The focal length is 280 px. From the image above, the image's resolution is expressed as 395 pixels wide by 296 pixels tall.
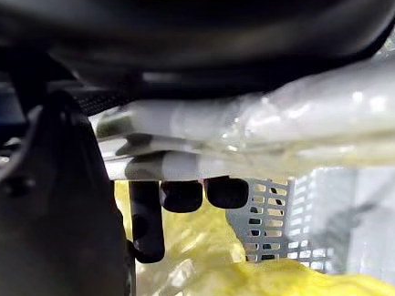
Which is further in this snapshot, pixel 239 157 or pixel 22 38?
pixel 239 157

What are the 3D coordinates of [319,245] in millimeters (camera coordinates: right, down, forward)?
(134, 109, 307)

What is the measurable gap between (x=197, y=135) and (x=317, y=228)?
0.967 feet

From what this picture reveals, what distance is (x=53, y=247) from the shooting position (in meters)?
0.051

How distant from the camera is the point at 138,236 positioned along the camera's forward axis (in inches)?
4.85

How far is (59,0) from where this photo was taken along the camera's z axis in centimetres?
3.9

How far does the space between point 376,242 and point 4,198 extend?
0.334 metres

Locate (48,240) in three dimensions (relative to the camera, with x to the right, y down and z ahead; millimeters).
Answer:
(-28, 18, 50)

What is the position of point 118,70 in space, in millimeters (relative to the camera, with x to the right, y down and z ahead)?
(-15, -15, 52)

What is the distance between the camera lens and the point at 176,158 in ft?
0.278

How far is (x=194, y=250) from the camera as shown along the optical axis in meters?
0.146

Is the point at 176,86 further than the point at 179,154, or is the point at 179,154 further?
the point at 179,154

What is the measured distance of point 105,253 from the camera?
0.064 meters

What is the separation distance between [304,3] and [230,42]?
1.3cm

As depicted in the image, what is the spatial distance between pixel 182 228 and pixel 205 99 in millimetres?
106

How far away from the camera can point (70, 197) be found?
0.052 meters

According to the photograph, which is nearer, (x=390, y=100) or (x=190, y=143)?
(x=390, y=100)

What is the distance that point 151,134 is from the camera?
73mm

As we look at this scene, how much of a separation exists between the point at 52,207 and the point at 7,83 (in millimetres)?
23

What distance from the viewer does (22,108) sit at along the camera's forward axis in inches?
1.84
